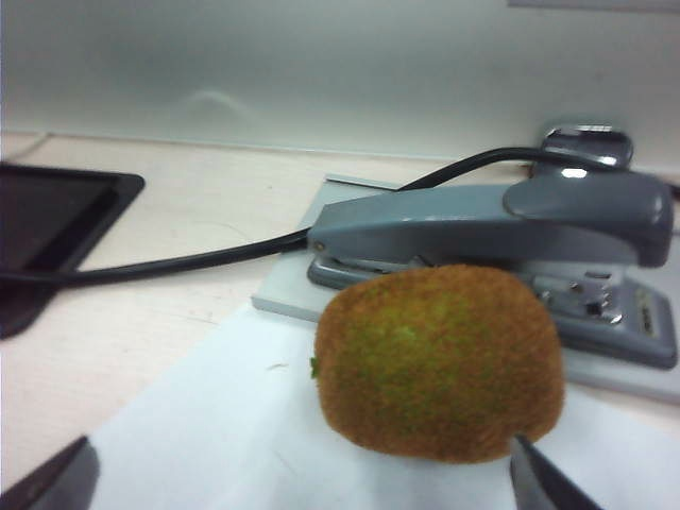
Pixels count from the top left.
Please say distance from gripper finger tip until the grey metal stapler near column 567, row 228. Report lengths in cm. 10.1 cm
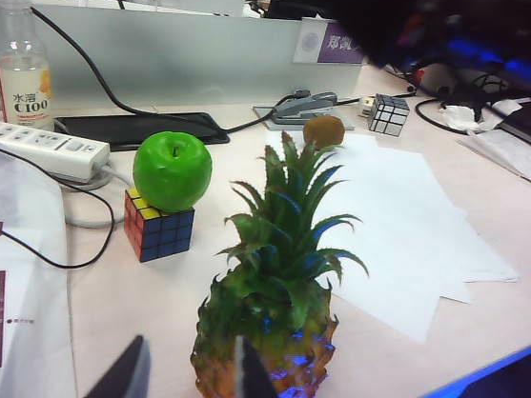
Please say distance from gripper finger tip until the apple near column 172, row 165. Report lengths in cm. 31.8 cm
